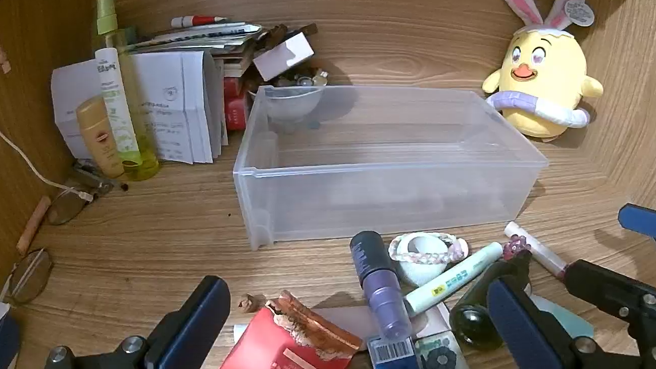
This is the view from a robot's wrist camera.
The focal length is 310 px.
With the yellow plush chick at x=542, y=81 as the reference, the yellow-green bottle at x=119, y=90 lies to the left in the picture.
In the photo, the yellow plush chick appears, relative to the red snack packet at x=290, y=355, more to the right.
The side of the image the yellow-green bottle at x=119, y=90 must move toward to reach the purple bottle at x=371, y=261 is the right.
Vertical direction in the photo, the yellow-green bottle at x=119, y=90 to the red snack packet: down.
